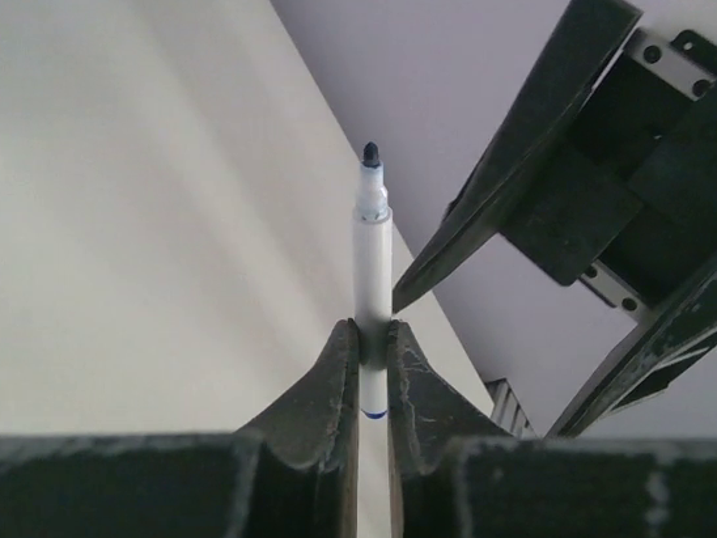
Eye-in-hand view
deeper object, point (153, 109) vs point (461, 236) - Point (153, 109).
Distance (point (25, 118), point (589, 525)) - 43.0 cm.
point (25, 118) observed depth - 37.5 cm.
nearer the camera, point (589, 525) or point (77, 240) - Point (589, 525).
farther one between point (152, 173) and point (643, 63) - Point (152, 173).
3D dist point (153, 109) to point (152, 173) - 6.4 cm.
